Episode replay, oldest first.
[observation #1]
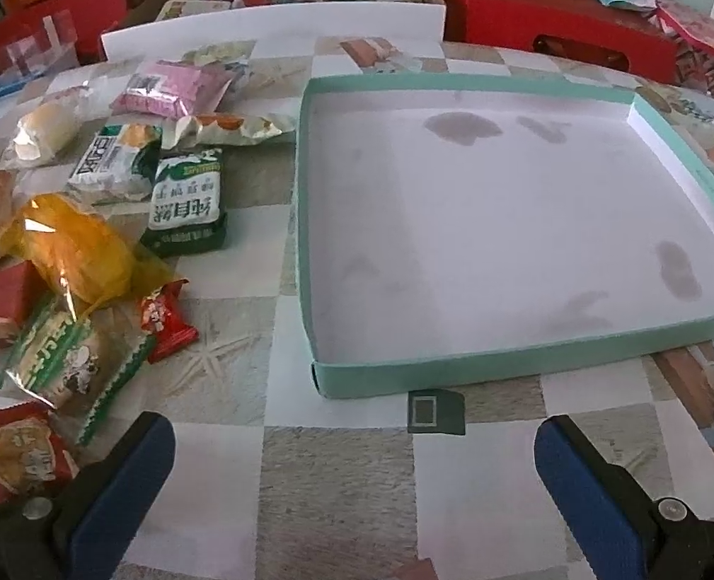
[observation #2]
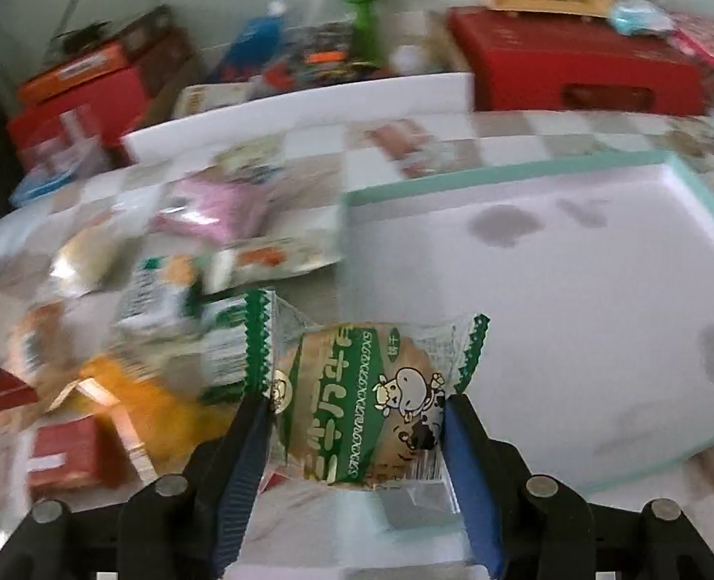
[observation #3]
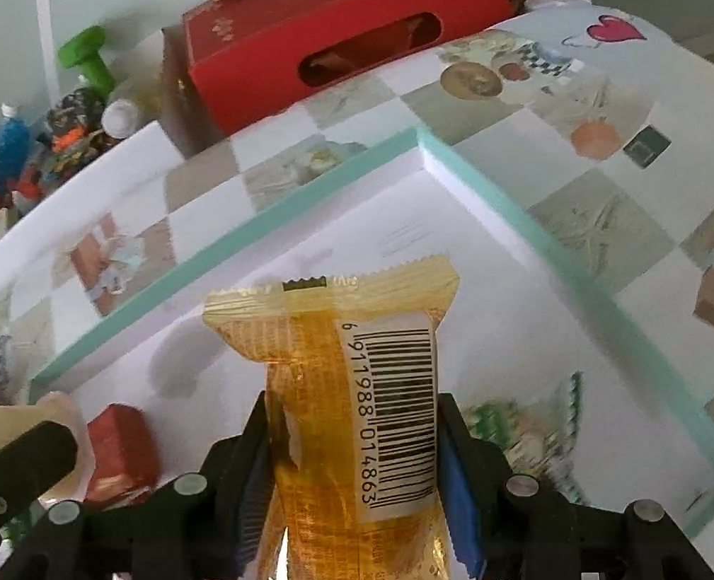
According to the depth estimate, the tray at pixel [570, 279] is 168 mm from the camera.
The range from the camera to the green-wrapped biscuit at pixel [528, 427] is 141 mm.
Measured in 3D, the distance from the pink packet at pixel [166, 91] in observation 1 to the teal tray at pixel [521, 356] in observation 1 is 310 mm.
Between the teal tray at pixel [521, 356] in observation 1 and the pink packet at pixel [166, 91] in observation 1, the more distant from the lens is the pink packet.
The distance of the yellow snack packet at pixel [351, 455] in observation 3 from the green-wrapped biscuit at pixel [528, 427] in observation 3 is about 77 mm.
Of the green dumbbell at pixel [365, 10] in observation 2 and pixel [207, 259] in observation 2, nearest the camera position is pixel [207, 259] in observation 2.
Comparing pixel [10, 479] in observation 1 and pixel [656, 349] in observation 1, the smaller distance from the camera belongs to pixel [10, 479] in observation 1.
